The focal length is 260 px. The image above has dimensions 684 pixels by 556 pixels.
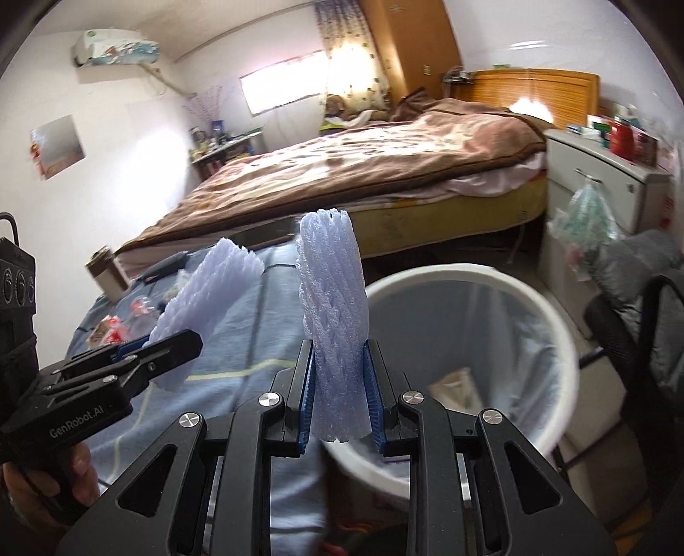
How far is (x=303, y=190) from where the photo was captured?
79.2 centimetres

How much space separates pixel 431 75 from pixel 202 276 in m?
2.27

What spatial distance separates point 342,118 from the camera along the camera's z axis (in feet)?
7.31

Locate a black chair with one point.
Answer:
(632, 342)

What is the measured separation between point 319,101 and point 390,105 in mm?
733

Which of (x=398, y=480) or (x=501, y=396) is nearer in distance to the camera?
(x=398, y=480)

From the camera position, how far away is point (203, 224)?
0.78 meters

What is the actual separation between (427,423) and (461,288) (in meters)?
0.24

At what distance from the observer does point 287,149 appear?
1.85 m

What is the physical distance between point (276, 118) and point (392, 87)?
49.65 inches

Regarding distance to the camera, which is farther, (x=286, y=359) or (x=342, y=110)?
(x=342, y=110)

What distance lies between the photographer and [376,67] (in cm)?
195.9

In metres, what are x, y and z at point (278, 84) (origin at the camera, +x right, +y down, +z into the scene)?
(-0.601, -2.116, 2.153)

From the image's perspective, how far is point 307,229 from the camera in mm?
126

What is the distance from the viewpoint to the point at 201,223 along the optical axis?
0.79 metres

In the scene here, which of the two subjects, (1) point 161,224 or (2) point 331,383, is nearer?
(2) point 331,383

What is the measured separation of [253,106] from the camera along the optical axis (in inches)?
89.85

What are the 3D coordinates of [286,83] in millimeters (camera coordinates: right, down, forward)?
(-517, -2114, 2149)

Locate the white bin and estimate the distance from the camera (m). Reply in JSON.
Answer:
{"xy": [551, 324], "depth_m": 0.181}
